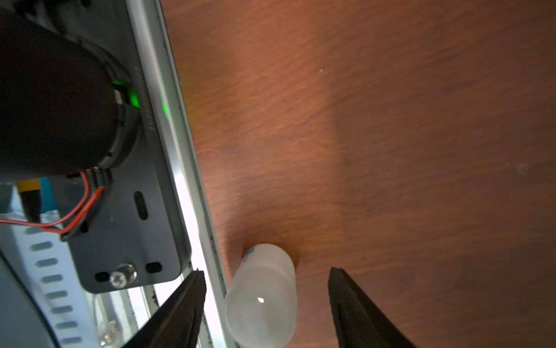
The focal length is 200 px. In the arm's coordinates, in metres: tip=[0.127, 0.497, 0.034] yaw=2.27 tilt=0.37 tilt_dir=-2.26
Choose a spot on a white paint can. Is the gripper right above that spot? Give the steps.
White paint can: pixel (261, 297)
Spot straight below the gripper: (272, 283)
Gap right in the image ≈ -0.004 m
Gap up in the image ≈ 0.000 m
Image right, in the arm's axes = (cos(yaw), sin(yaw)) = (cos(2.27), sin(2.27)) = (-0.644, 0.765)
Image up, in the arm's axes = (-sin(yaw), cos(yaw)) = (-0.765, -0.644)
Move = gap right * image right + gap up * image up = -0.004 * (-0.644, 0.765) + 0.000 * (-0.765, -0.644) = (0.003, -0.003) m
Target = tip + move = (0.127, 0.497) + (0.003, -0.003) = (0.130, 0.494) m
Distance to move = sqrt(0.003^2 + (-0.003)^2) = 0.004 m
Lined up (within 0.02 m)? 0.004 < 0.02, so yes
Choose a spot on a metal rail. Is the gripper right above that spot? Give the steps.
Metal rail: pixel (184, 192)
Spot straight below the gripper: (272, 283)
Gap right in the image ≈ -0.053 m
Gap up in the image ≈ 0.036 m
Image right, in the arm's axes = (cos(yaw), sin(yaw)) = (cos(2.27), sin(2.27)) = (-0.644, 0.765)
Image up, in the arm's axes = (-sin(yaw), cos(yaw)) = (-0.765, -0.644)
Move = gap right * image right + gap up * image up = -0.053 * (-0.644, 0.765) + 0.036 * (-0.765, -0.644) = (0.007, -0.064) m
Target = tip + move = (0.127, 0.497) + (0.007, -0.064) = (0.134, 0.433) m
Distance to move = sqrt(0.007^2 + (-0.064)^2) = 0.064 m
Lined up (within 0.02 m)? 0.064 >= 0.02, so no
